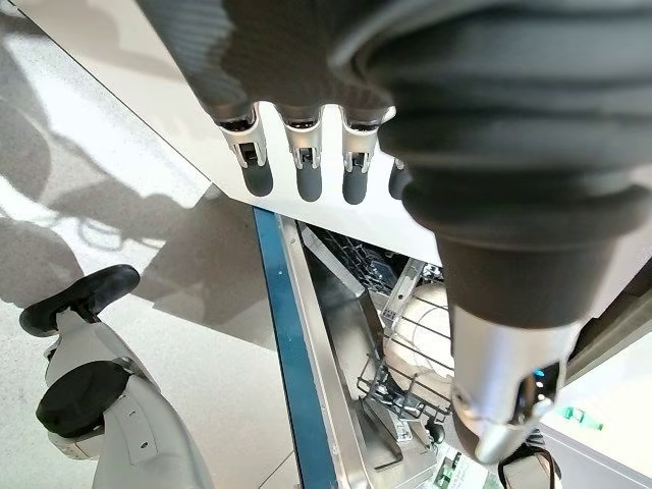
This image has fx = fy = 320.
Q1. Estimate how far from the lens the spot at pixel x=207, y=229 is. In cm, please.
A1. It's about 76.1 centimetres away.

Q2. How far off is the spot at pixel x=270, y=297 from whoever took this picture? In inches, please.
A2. The camera is 21.8 inches from the spot at pixel x=270, y=297.

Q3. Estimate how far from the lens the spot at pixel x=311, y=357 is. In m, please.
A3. About 0.488 metres from the camera.

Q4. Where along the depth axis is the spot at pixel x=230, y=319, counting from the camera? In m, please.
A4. I'd estimate 0.898 metres.

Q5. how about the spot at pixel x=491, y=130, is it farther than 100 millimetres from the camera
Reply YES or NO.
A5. NO

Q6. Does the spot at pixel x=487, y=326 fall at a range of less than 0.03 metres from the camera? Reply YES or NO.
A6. NO

